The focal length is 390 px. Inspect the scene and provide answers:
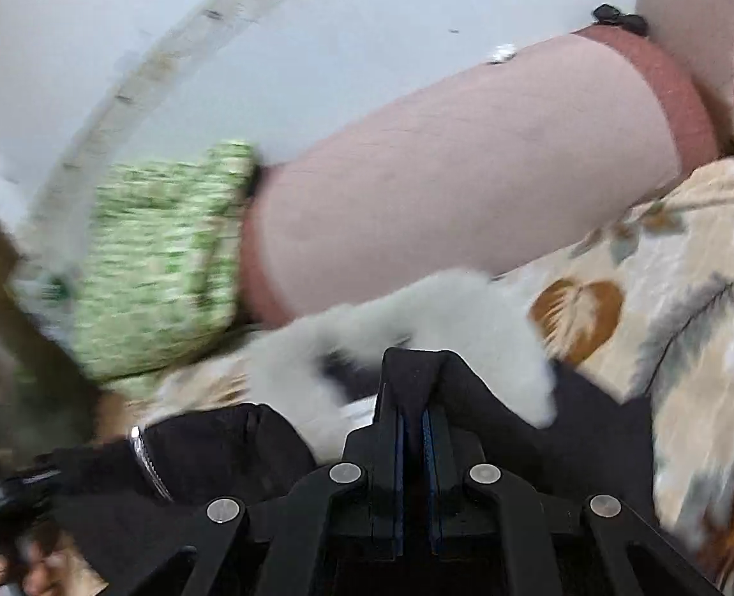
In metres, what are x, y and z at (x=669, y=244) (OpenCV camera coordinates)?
(0.349, -0.062, 0.355)

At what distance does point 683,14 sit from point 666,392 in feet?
1.943

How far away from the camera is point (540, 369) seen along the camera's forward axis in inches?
11.88

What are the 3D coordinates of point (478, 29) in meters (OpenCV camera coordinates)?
(0.191, -0.491, 0.573)

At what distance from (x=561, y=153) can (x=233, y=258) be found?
52.5 cm

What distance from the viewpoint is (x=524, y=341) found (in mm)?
318

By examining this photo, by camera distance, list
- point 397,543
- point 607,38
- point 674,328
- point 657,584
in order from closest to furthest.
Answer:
point 657,584 → point 397,543 → point 674,328 → point 607,38

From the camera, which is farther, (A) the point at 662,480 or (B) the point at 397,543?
(A) the point at 662,480

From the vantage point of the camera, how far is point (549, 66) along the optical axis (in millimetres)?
453

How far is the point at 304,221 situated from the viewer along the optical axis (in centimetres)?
57.1

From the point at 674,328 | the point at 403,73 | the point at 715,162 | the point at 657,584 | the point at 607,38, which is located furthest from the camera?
the point at 403,73

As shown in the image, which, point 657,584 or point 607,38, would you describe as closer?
point 657,584

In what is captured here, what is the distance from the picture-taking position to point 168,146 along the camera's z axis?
77.2 cm

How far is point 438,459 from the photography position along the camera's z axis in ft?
0.268

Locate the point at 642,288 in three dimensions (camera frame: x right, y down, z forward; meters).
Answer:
(0.287, -0.010, 0.339)

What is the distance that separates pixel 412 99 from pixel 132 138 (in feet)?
2.170

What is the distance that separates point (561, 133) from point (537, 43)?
0.299 metres

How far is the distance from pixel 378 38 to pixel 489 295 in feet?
1.806

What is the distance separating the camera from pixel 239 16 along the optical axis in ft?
1.951

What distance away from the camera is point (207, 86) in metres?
0.687

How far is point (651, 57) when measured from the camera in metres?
0.380

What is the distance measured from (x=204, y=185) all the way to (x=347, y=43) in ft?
1.211

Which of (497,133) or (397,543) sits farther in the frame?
(497,133)
